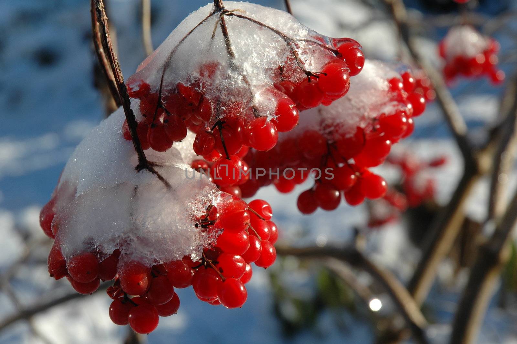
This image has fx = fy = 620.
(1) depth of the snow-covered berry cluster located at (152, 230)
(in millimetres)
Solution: 172 millimetres
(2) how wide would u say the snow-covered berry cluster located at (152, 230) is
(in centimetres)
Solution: 6.5 centimetres
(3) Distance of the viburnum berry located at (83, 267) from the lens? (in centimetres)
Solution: 16.9 centimetres
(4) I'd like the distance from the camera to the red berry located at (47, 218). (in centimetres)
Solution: 19.5 centimetres
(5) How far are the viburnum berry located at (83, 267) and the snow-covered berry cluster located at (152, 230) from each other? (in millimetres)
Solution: 21 millimetres
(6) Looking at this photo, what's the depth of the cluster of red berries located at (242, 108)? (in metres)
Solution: 0.171 metres
